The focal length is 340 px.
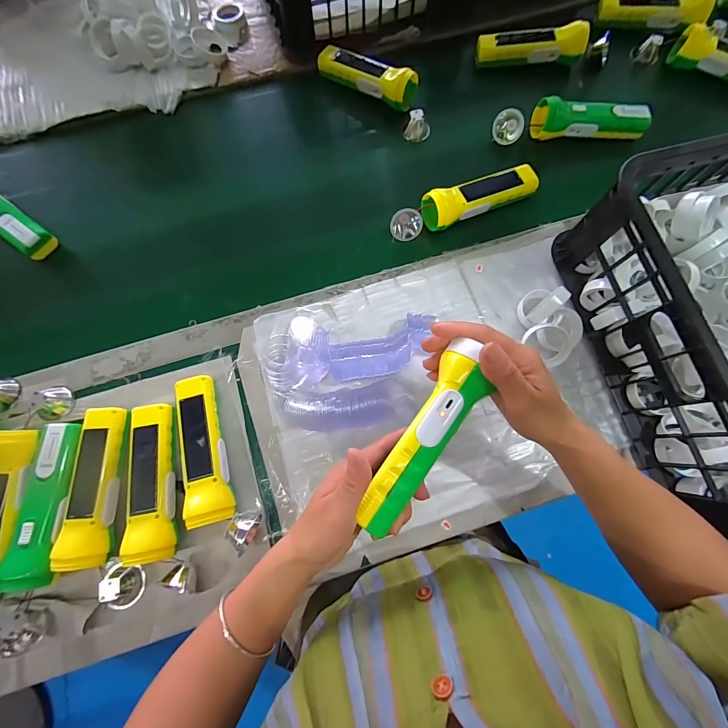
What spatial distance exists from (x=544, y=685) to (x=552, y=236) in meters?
0.483

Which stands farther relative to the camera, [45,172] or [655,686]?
[45,172]

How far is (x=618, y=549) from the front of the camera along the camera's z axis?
30.2cm

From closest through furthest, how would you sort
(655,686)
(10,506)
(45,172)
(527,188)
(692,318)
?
1. (655,686)
2. (692,318)
3. (10,506)
4. (527,188)
5. (45,172)

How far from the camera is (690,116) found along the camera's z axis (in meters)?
0.601

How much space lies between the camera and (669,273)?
12.54 inches

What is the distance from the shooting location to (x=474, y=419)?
408 millimetres

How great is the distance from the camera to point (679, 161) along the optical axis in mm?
360

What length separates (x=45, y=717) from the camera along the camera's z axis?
3.094ft

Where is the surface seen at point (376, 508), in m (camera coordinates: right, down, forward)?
(0.009, 0.109, 0.255)

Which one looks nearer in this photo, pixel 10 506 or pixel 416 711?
pixel 416 711

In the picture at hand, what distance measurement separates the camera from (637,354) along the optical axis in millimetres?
398

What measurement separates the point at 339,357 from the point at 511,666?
0.291 m

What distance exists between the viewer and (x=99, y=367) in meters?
0.435

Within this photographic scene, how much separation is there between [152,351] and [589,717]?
1.674 ft

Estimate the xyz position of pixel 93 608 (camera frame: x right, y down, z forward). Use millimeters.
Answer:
(-283, 255, 354)

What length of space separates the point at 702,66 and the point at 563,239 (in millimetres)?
422

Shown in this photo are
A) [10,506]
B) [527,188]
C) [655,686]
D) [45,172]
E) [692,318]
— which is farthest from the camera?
[45,172]

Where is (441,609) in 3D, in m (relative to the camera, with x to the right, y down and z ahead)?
(0.056, 0.178, 0.245)

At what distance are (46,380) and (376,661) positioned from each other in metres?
0.497

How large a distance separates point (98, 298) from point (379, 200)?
1.881 ft

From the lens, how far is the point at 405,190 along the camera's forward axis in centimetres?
62.1

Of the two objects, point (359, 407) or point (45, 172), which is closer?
point (359, 407)
